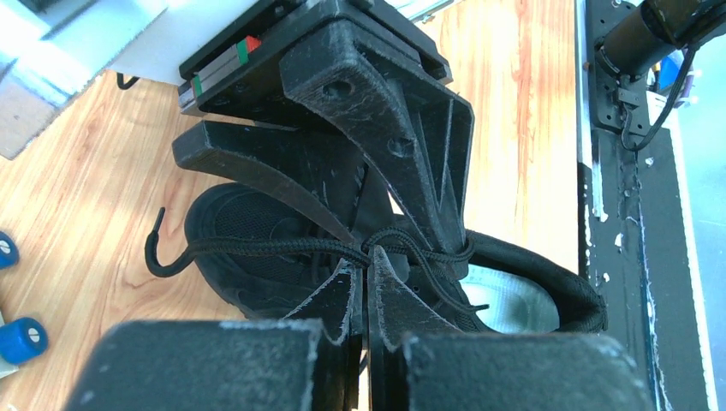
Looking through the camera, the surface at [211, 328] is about 1.4 in away.
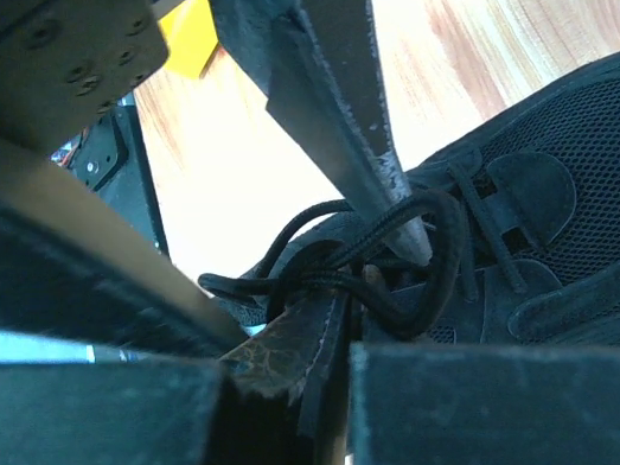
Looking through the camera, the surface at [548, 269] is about 5.7 in away.
